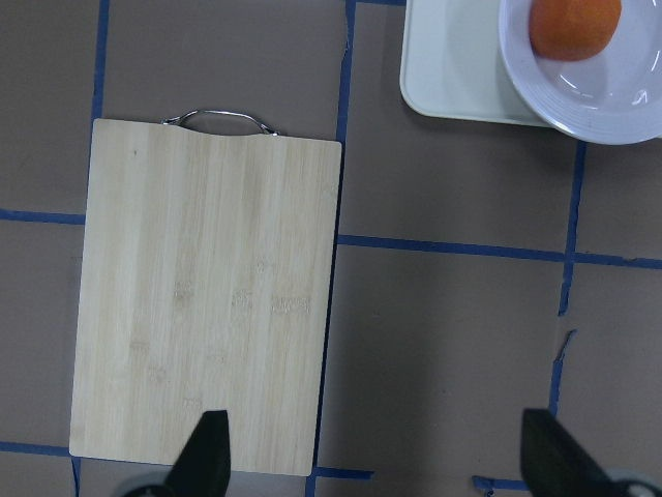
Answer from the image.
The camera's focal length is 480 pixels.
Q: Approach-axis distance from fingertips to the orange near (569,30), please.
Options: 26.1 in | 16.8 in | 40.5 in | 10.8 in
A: 10.8 in
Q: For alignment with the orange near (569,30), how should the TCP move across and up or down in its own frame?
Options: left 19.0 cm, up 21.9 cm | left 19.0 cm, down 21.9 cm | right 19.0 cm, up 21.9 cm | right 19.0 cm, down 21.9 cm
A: right 19.0 cm, up 21.9 cm
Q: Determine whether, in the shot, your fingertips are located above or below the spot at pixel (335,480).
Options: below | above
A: above
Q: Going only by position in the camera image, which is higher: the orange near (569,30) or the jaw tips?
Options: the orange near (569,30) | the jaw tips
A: the orange near (569,30)
